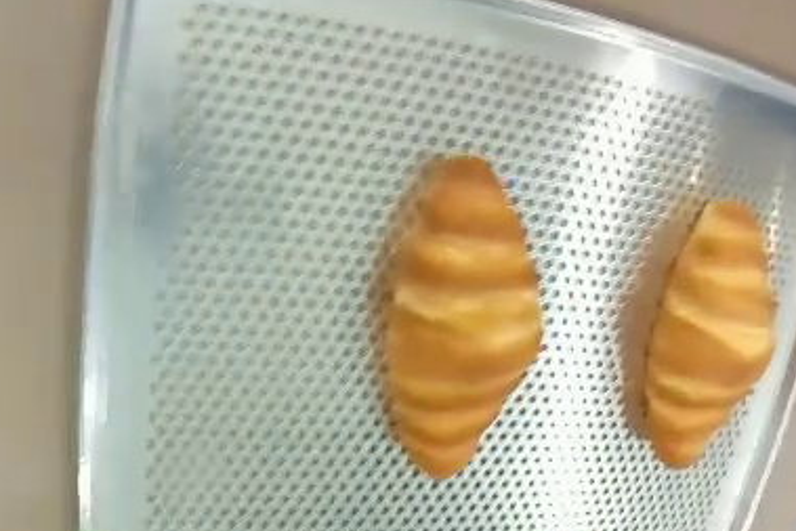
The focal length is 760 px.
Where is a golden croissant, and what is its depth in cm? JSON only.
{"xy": [463, 290], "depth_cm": 30.2}
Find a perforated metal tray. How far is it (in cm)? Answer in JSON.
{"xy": [284, 85], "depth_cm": 29.8}
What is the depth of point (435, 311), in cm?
30.4
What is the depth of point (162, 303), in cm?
31.7
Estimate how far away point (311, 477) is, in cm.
36.3
